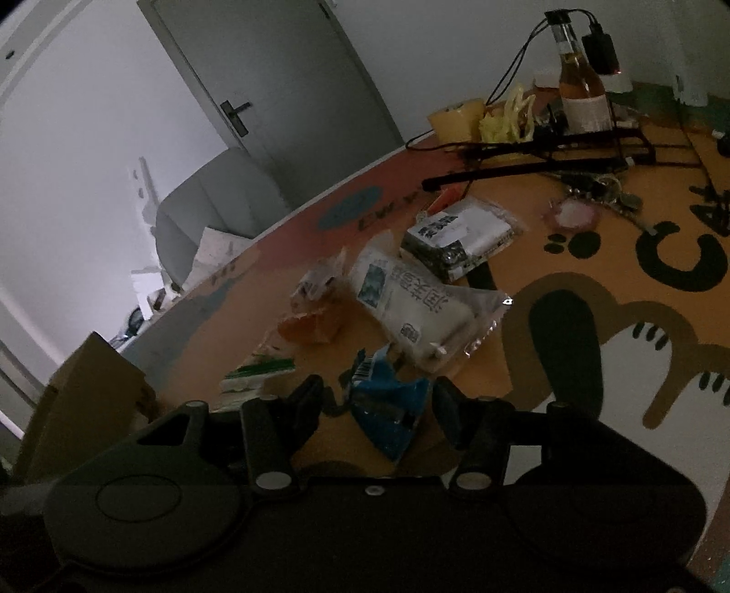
### Work out how far the point at <389, 143> is from the camera's viewpoint. Use cm. Round it. Tell me briefly.
Roughly 184 cm from the viewpoint.

### quick q: the point at <299, 232> under 70 cm from the cam? True or false?
true

### If I'm looking through this camera, how far away is the point at <433, 363> in cm? Round it. Tell me briefly.
Close to 17 cm.

### Checking: how far is the point at <649, 378> from my camera right now in cm? Round it. Tell me briefly.
Maybe 11 cm.

### Straight-line distance, the point at <389, 143> to the point at <299, 232> in cm? Round it. Tell me briefly.
Somewhere around 165 cm.

### By how much does the camera's distance to the point at <587, 55> exceed its distance to the point at <331, 349> in cm? Round it. Tell me briefly.
10 cm more distance.

